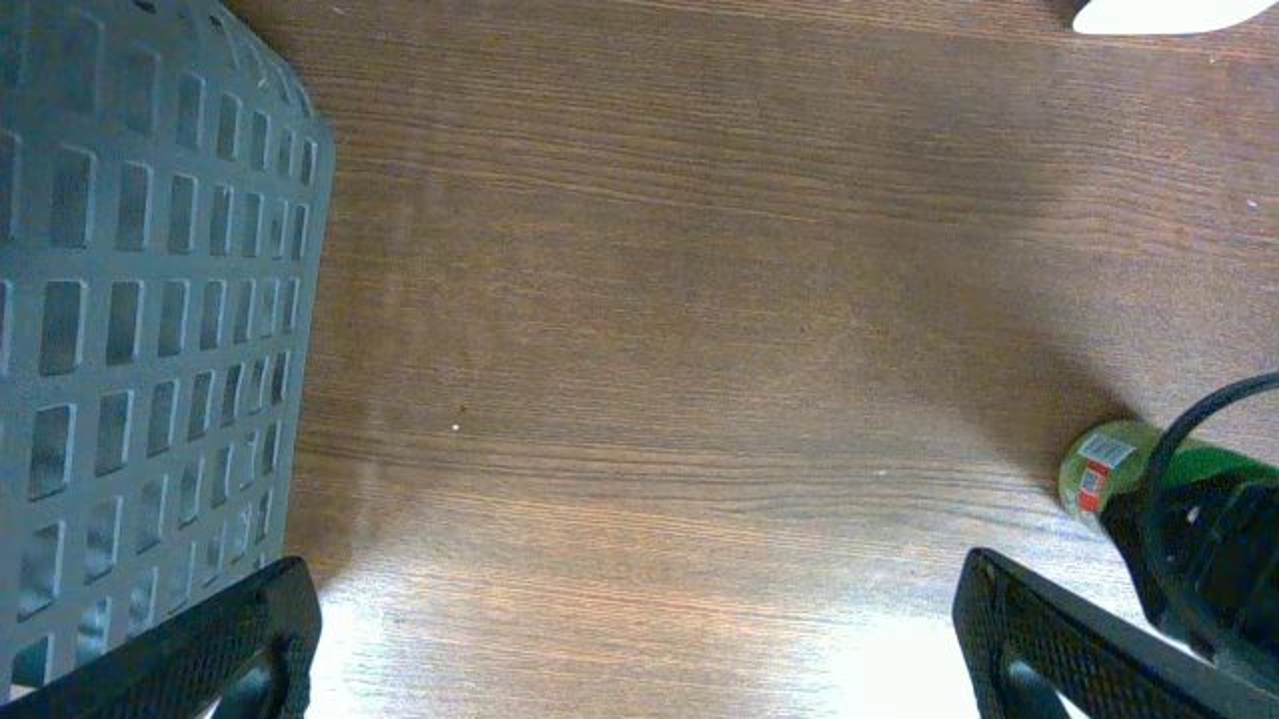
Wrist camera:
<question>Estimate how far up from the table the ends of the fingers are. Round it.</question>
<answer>0.27m.</answer>
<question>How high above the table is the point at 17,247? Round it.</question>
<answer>0.20m.</answer>
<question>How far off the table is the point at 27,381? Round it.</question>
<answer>0.19m.</answer>
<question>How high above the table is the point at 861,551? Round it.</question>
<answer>0.00m.</answer>
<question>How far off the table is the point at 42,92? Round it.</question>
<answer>0.20m.</answer>
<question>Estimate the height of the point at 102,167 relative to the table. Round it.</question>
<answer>0.18m.</answer>
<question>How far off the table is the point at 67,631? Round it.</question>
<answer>0.17m.</answer>
